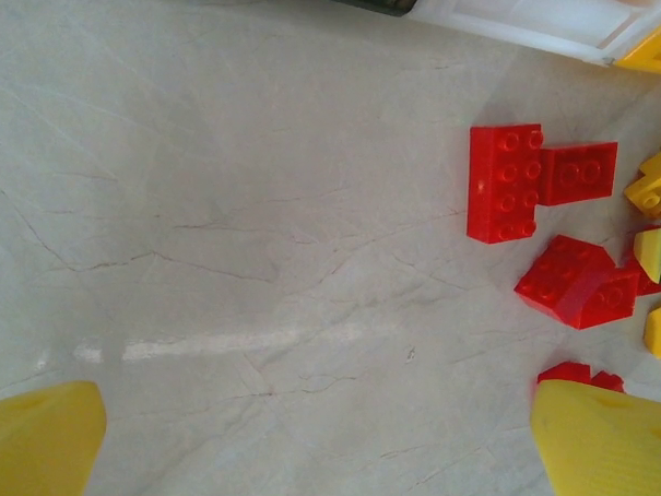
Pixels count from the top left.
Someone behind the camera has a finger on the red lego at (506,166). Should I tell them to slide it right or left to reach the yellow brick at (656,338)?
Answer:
right
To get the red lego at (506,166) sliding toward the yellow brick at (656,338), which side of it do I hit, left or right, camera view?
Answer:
left
